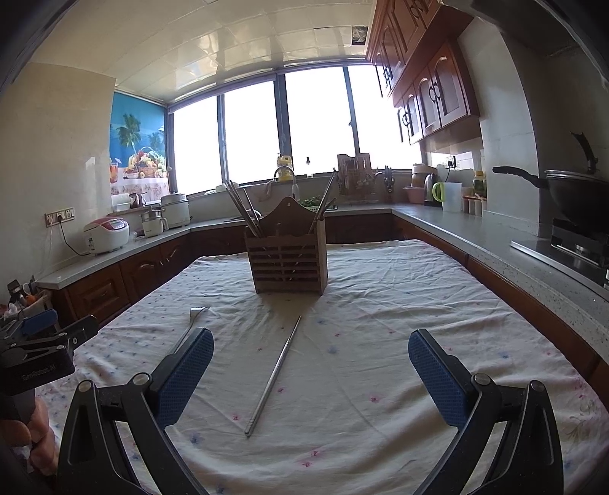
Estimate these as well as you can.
What is the depth value of the fork near (x=192, y=318)?
1. 238 millimetres
2. 585 millimetres
3. 373 millimetres
4. 918 millimetres
3.

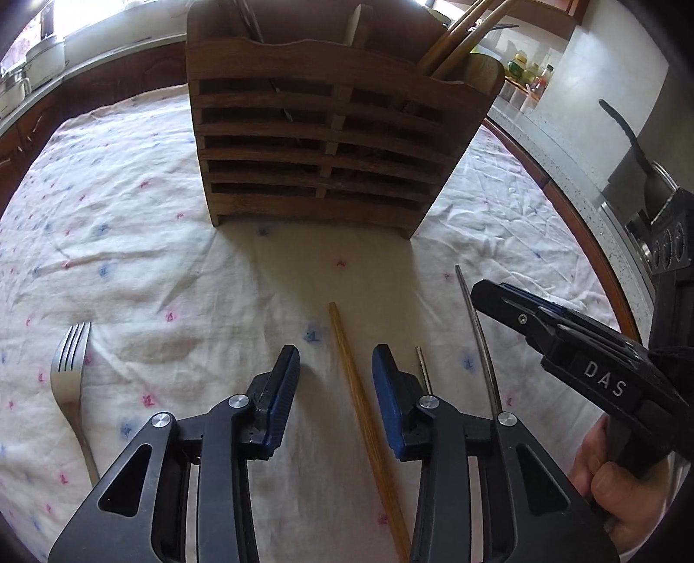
What is the depth value of the wooden chopstick near (x=369, y=428)?
1. 114 millimetres
2. 165 millimetres
1.

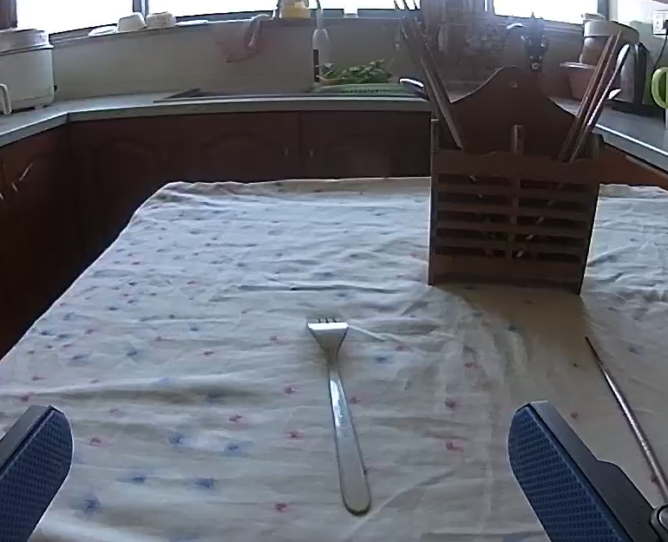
What is the depth value of the steel fork near (x=339, y=417)?
1. 631 millimetres
2. 294 millimetres
2.

